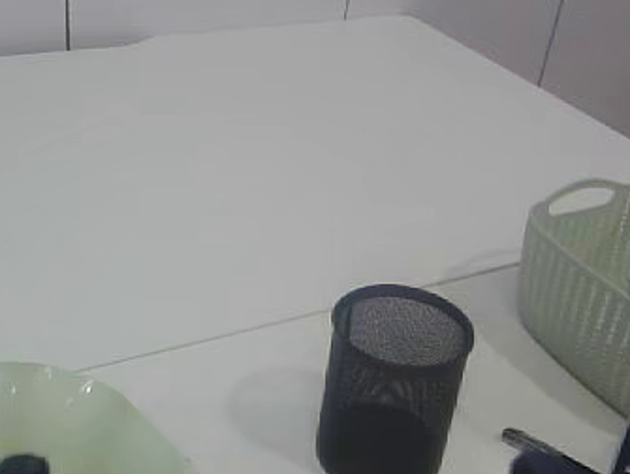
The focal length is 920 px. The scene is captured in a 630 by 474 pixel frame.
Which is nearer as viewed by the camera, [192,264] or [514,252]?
[192,264]

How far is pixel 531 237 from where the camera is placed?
2.261 ft

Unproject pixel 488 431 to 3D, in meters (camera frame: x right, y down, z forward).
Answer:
(0.115, 0.130, 0.622)

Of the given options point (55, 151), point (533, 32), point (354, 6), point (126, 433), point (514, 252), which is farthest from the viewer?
point (533, 32)

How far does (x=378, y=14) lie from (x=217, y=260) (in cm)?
67.2

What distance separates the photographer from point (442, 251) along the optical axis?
32.08 inches

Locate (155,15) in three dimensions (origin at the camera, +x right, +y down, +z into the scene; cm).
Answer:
(-19.9, -27.5, 115.5)

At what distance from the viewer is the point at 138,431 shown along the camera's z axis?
1.665 feet

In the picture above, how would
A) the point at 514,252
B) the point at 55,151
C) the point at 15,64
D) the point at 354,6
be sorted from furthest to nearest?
the point at 354,6
the point at 15,64
the point at 55,151
the point at 514,252

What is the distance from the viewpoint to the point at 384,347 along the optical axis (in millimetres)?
569

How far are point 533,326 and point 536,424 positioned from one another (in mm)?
99

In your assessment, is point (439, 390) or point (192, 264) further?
point (192, 264)

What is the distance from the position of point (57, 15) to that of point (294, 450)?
70.9cm

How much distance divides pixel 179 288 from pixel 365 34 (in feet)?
2.128

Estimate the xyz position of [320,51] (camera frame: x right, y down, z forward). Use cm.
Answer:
(0.7, -23.7, 119.7)

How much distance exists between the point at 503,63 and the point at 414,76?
1.259 ft

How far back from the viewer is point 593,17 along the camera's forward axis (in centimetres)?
153.3

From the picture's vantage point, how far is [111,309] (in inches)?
27.07

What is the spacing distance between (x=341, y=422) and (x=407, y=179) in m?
0.414

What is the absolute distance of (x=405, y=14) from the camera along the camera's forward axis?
1.342m

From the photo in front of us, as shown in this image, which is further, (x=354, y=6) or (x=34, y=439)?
(x=354, y=6)

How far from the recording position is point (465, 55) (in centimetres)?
123.7

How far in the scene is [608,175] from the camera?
97.7 centimetres
